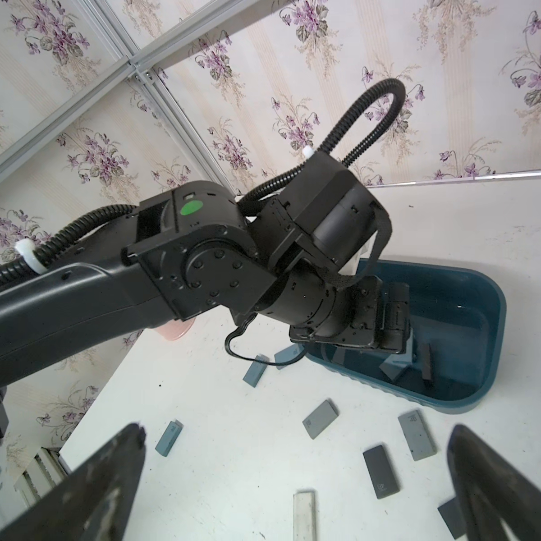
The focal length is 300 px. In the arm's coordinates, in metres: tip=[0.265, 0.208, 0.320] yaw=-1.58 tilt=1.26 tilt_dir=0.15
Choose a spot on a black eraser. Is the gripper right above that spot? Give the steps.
Black eraser: at (384, 483)
Where the gripper would land: (432, 536)
Gap right in the image ≈ -0.036 m
Gap up in the image ≈ 0.043 m
Image right, in the arm's axes = (cos(yaw), sin(yaw)) = (cos(-1.58), sin(-1.58)) = (-0.009, -1.000)
Image up, in the arm's axes = (-sin(yaw), cos(yaw)) = (1.000, -0.009)
Move = gap right × image right + gap up × image up = -0.036 × (-0.009, -1.000) + 0.043 × (1.000, -0.009) = (0.043, 0.036) m
Target = tip + move = (0.265, 0.208) + (0.043, 0.036) = (0.308, 0.244) m
Length of the move = √(0.043² + 0.036²) = 0.056 m
Lined up (within 0.02 m)? 0.056 ≥ 0.02, so no
